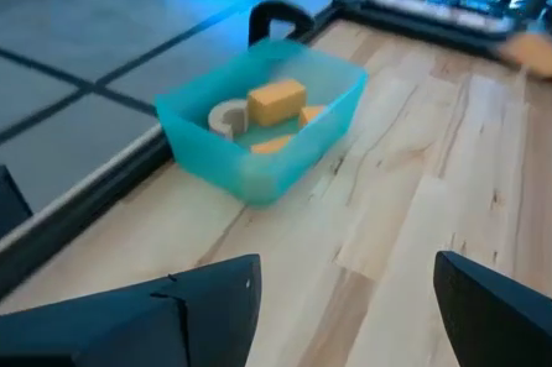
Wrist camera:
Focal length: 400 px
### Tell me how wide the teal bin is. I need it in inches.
Best guess: 8.1 inches.

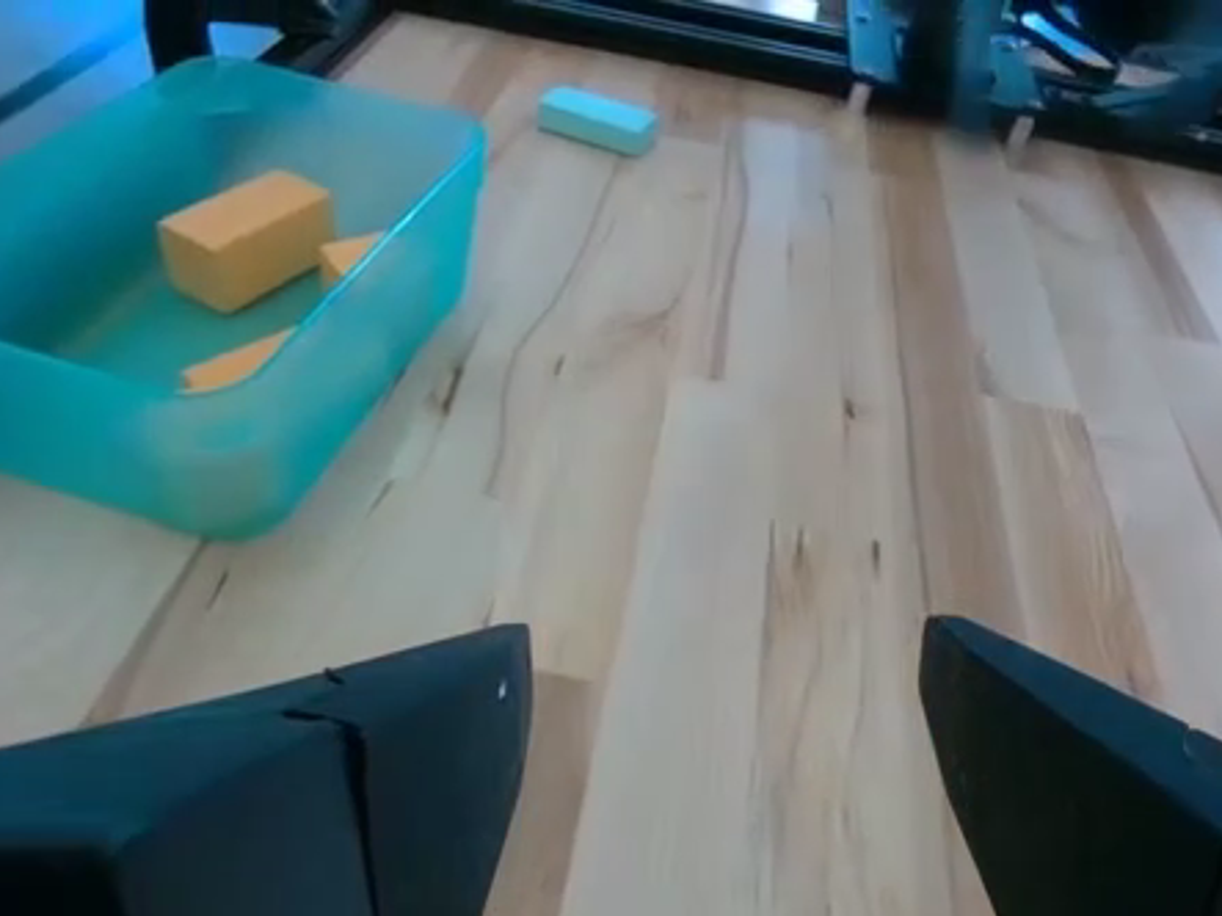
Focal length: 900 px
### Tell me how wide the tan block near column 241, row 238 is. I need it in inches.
Best guess: 1.6 inches.

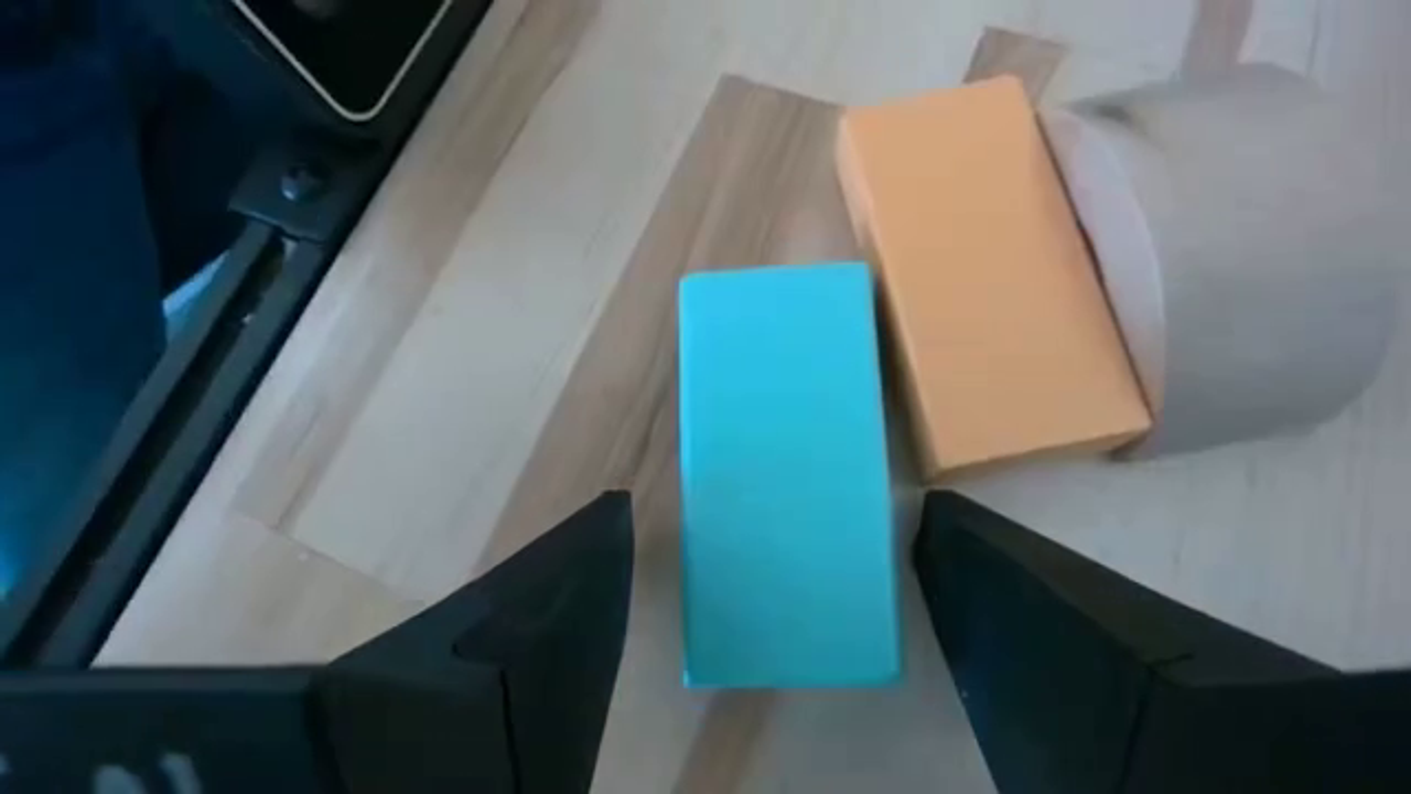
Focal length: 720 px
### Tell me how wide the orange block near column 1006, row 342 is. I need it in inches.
Best guess: 1.0 inches.

